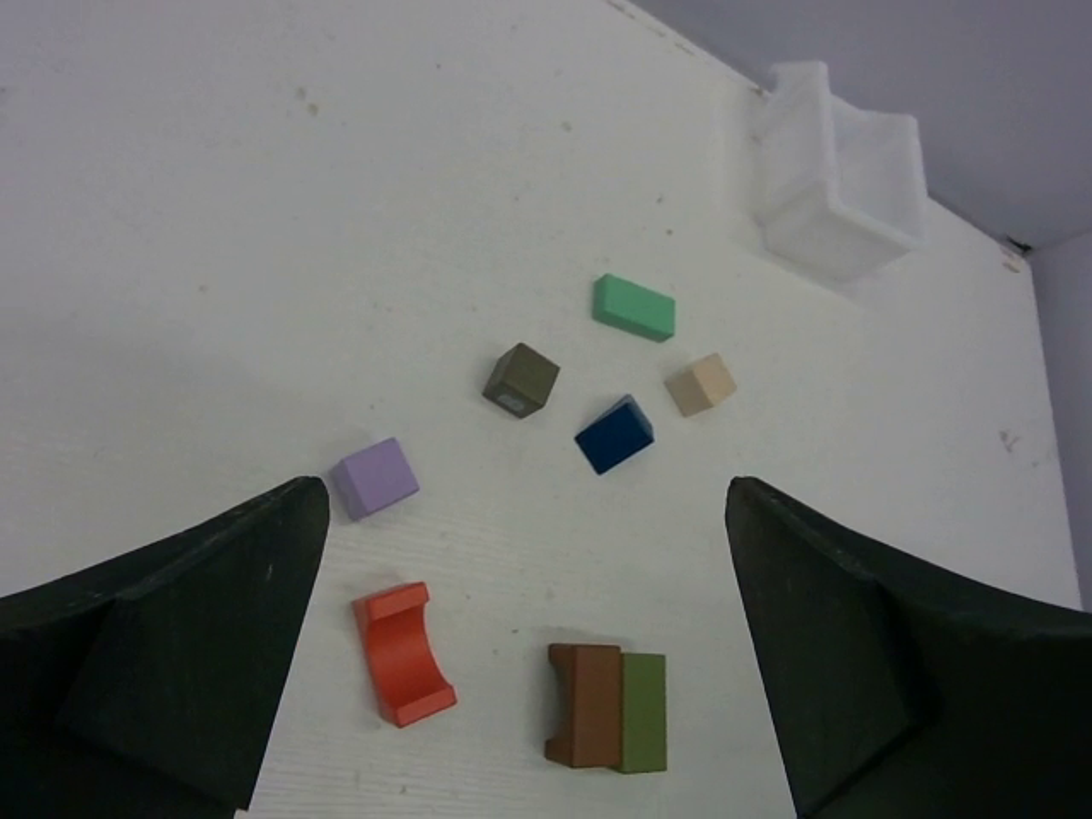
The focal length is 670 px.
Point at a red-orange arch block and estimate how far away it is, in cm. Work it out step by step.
Location: (405, 654)
Edges: (387, 590), (421, 719)
Size in pixels = sqrt((421 - 387)**2 + (719 - 590)**2) = 133 px
Real size ~ 6.0 cm
Distance = focal length * real size / size in pixels = 670 * 6.0 / 133 = 30.2 cm
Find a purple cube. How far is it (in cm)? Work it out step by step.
Location: (374, 476)
Edges: (358, 450), (387, 507)
Size in pixels = sqrt((387 - 358)**2 + (507 - 450)**2) = 64 px
Real size ~ 3.0 cm
Distance = focal length * real size / size in pixels = 670 * 3.0 / 64 = 31.4 cm
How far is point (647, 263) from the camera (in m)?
0.483
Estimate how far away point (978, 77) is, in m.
0.602
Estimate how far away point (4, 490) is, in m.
0.270
